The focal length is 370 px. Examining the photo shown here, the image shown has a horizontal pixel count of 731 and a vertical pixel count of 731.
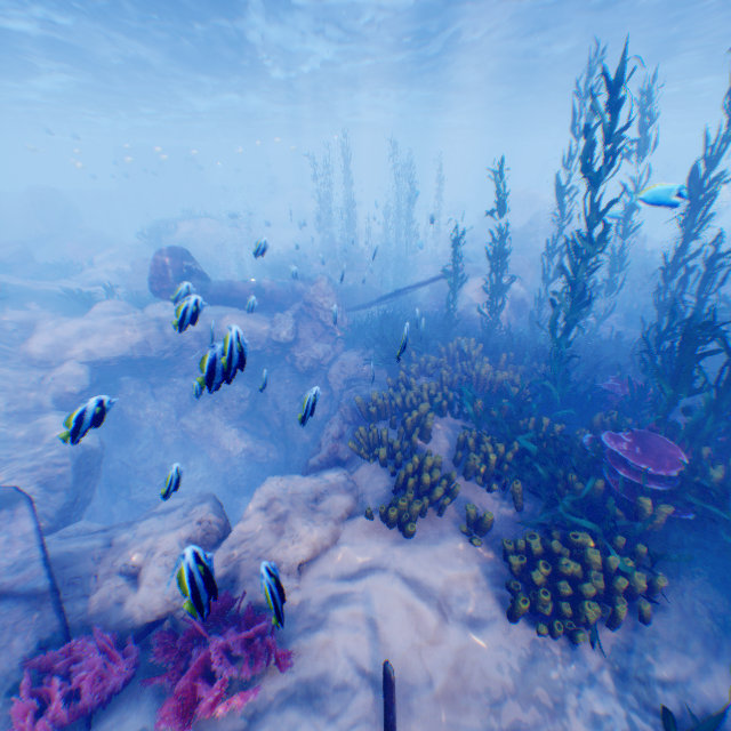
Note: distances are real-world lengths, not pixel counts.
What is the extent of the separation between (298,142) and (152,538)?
64.7 m

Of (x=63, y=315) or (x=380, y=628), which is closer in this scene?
(x=380, y=628)

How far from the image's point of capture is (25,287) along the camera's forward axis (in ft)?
52.8

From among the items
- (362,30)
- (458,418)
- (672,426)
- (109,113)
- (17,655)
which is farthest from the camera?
(109,113)

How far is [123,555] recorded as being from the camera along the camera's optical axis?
5.67m

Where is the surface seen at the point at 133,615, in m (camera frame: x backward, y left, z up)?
(-4.83, 3.07, -3.30)

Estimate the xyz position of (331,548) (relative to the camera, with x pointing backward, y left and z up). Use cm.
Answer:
(-548, 50, -275)

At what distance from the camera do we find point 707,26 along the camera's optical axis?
1853 centimetres

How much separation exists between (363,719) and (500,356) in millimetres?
7726

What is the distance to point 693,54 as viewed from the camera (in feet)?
72.7

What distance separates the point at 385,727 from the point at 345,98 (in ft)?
128

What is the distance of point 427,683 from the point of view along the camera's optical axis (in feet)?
13.6

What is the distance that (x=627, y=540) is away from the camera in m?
5.23

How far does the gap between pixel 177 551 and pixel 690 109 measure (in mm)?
54980

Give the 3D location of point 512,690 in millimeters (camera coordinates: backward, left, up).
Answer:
(-4184, -1680, -3719)

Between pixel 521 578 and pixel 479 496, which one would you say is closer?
pixel 521 578

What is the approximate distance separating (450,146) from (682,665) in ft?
243

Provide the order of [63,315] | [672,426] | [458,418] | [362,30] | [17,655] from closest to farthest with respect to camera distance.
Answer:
[17,655] → [672,426] → [458,418] → [63,315] → [362,30]

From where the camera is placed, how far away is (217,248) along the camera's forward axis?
27.0 m

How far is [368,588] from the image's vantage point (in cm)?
498

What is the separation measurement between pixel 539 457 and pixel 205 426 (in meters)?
12.3

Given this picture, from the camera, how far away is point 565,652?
4516mm
